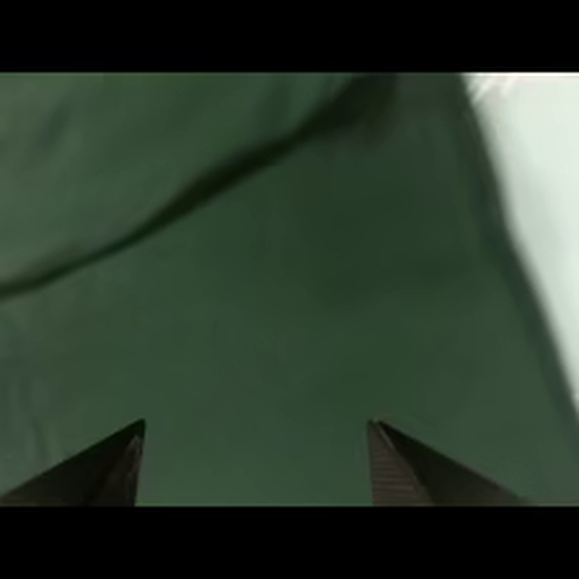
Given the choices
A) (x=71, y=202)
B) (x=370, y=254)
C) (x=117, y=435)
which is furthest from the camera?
(x=71, y=202)

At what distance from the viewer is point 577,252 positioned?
205 millimetres

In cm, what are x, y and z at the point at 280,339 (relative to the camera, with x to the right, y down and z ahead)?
(1.4, 0.9, 28.5)

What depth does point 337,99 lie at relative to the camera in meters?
0.241

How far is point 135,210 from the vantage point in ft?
1.053

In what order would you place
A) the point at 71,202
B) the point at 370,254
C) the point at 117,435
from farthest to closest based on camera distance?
1. the point at 71,202
2. the point at 370,254
3. the point at 117,435

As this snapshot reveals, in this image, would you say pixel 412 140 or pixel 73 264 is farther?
pixel 73 264

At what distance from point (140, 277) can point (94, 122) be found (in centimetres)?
8.8

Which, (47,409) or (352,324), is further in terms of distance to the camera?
(47,409)

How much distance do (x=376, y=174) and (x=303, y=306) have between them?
6.8cm

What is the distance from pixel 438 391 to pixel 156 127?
186mm

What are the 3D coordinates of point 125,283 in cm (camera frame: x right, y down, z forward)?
(-7.2, -2.2, 33.9)

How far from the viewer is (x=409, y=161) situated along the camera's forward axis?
0.756ft

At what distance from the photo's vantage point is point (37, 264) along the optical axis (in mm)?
382

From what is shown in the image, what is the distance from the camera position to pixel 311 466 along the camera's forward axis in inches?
11.52

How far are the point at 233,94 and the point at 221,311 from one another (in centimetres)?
10.4

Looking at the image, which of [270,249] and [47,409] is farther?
[47,409]

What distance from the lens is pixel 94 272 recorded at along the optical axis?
352 millimetres

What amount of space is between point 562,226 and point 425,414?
9.2 centimetres

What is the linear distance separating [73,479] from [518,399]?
6.60 inches

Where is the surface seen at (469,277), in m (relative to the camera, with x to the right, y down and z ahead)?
(0.084, -0.017, 0.228)

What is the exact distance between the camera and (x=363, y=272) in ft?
0.828

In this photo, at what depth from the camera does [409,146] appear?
22.9 centimetres
